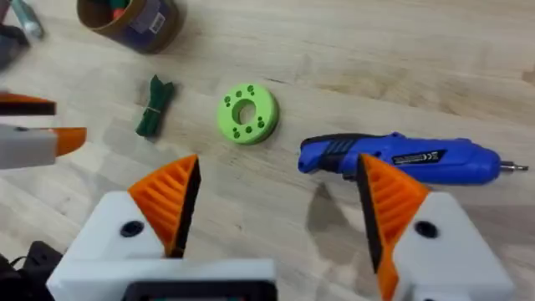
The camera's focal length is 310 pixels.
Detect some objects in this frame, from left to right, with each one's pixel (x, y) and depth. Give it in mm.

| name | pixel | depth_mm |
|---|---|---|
| grey-green marker | [24, 13] | 700 |
| brown cylindrical container | [145, 26] | 487 |
| dark green cloth bundle | [161, 94] | 499 |
| green plastic ring | [262, 125] | 423 |
| blue electric screwdriver | [459, 160] | 298 |

